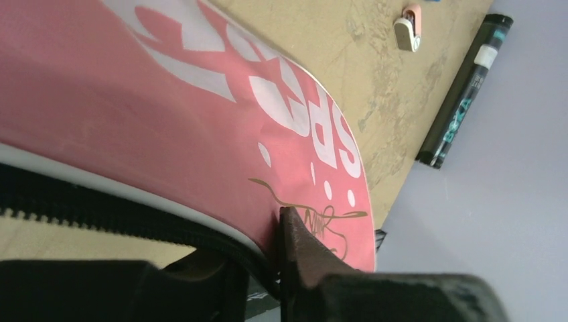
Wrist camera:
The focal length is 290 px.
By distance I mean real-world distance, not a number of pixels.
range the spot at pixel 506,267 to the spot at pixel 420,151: 33.1 cm
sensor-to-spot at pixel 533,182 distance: 64.9 cm
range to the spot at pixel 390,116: 55.9 cm
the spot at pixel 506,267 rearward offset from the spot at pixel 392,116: 9.9 cm
